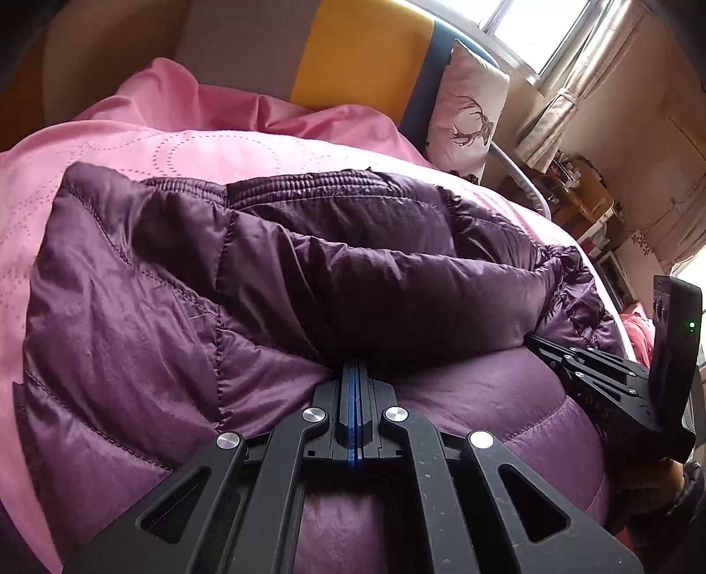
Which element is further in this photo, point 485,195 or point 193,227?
point 485,195

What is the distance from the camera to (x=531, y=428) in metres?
0.093

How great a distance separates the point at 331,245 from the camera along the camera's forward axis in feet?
0.372

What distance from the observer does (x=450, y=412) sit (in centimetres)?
9.6

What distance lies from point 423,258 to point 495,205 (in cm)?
31.8

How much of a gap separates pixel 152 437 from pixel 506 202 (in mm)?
497

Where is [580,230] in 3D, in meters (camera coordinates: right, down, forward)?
(1.755, -0.487, 1.500)

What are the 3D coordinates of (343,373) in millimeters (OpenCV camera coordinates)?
(-3, 30, 100)

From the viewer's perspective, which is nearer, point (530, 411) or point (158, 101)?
point (530, 411)

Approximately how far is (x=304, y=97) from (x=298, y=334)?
795 millimetres

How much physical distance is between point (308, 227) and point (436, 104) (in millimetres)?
892

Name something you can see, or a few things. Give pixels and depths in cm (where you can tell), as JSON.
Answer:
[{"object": "jacket", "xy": [274, 283], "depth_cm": 10.3}, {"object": "bed", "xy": [133, 150]}]

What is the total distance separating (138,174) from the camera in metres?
0.153

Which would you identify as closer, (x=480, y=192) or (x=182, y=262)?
(x=182, y=262)

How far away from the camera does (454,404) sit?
9.9 cm

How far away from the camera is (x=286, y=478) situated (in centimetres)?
5.0

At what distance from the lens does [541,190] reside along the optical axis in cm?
144.1

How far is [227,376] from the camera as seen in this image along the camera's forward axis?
0.282ft
